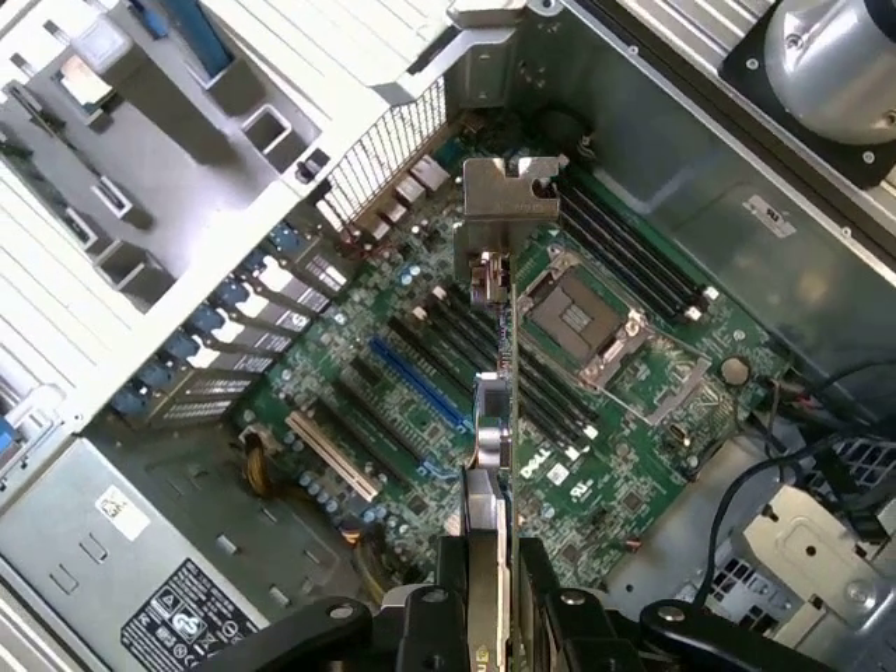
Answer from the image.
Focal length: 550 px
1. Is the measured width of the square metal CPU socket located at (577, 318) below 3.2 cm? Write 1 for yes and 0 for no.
0
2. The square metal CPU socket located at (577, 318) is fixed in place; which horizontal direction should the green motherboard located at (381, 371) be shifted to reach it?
right
